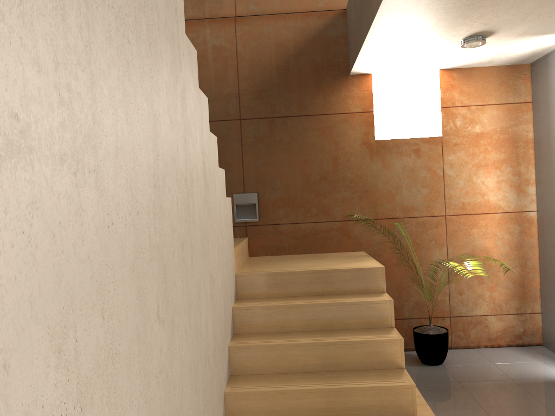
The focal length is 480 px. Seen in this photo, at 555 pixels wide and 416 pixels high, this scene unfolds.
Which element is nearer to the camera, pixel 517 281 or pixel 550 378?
pixel 550 378

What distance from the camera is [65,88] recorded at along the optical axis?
3.13 ft

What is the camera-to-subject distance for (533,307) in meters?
4.31

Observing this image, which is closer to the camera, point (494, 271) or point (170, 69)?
point (170, 69)

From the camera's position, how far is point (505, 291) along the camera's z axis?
14.2 ft

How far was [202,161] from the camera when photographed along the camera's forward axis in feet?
7.78

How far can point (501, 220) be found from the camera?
14.1ft

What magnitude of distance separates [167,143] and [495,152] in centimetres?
350

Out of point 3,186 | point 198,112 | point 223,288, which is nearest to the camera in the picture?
point 3,186

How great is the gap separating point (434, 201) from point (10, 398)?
405 centimetres

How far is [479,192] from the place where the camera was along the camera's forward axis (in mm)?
4311

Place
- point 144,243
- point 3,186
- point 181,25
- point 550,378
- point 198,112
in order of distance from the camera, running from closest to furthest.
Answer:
point 3,186
point 144,243
point 181,25
point 198,112
point 550,378

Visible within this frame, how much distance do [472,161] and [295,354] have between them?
2532mm

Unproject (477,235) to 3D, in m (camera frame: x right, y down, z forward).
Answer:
(1.80, 0.25, 4.32)

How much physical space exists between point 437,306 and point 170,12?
11.5 ft

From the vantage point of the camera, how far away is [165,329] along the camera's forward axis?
1.56 metres

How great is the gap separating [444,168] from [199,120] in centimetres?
272

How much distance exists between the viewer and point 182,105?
200 centimetres

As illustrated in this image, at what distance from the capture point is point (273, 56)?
14.3ft

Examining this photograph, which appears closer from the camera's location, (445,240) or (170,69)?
(170,69)

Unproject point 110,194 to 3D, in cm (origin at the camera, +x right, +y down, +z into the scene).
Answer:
(-40, -3, 116)

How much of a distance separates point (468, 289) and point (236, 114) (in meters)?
2.63

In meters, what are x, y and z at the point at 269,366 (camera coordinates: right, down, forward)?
(-0.05, 0.96, 2.89)
